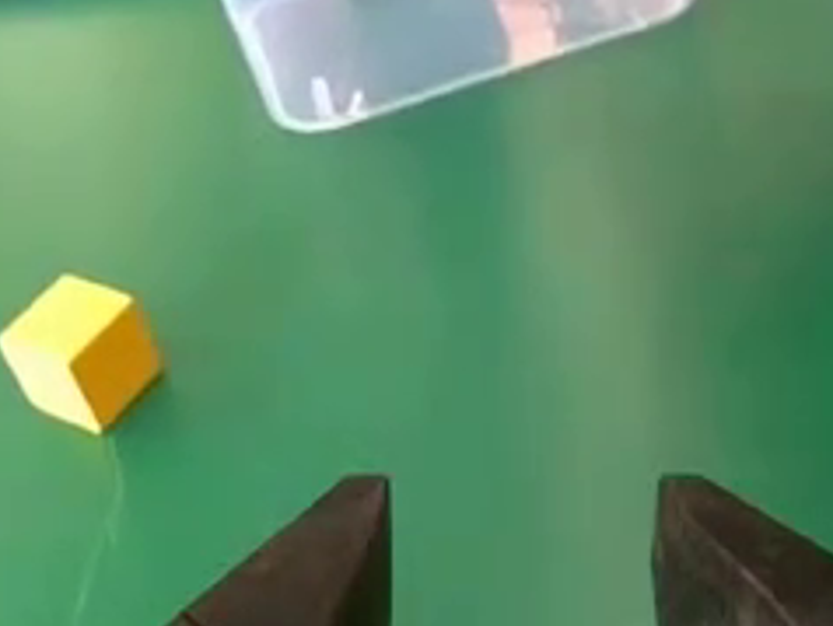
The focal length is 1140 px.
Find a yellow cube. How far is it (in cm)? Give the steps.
Position in the image: (78, 347)
Endpoints: (33, 302), (132, 401)
Size in pixels = √((132 - 33)² + (401 - 302)²) = 140 px
Physical size ≈ 4.1 cm
Distance from the camera = focal length · physical size / size in pixels = 1140 · 4.1 / 140 = 33.4 cm
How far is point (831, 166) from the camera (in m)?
0.364
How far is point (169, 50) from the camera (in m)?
0.495
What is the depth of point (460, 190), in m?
0.387
